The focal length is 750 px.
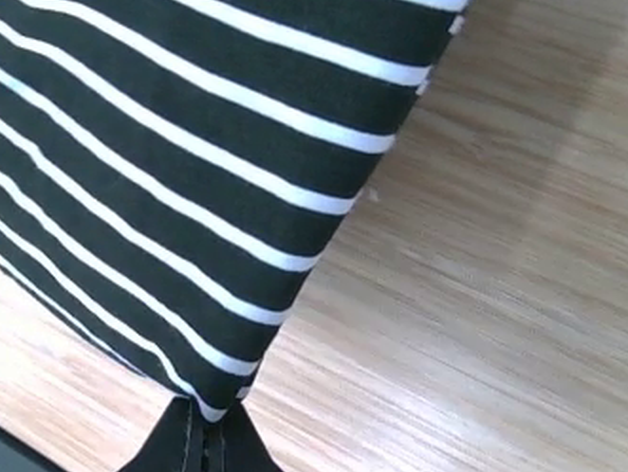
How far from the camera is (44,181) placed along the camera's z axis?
5.63 inches

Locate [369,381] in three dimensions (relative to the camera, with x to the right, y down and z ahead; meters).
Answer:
(0.013, 0.034, 0.173)

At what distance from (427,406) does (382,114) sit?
0.275 feet

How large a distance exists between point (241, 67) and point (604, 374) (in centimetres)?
9.1

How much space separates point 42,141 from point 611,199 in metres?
0.104

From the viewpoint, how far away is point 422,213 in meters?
0.151

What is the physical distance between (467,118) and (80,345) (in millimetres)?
135

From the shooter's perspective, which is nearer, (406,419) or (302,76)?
(302,76)

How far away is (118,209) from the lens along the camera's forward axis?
0.429 ft

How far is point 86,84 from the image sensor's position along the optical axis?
0.129 m

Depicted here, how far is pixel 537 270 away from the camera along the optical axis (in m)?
0.145

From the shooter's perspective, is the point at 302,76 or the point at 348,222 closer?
the point at 302,76

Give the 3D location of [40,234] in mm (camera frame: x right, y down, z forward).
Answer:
(-56, -1, 148)

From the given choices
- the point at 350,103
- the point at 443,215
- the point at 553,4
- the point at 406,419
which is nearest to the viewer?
the point at 350,103

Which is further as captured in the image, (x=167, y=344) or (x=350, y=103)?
(x=167, y=344)

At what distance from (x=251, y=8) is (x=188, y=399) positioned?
0.066 meters

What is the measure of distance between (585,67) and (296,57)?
0.167 feet

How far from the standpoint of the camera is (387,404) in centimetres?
17.4

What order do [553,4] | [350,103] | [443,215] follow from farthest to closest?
[443,215], [553,4], [350,103]

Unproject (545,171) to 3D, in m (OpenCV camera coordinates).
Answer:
(0.040, -0.011, 0.137)

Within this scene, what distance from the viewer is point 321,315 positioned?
0.564ft

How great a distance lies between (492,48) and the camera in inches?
5.24

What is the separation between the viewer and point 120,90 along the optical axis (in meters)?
0.124
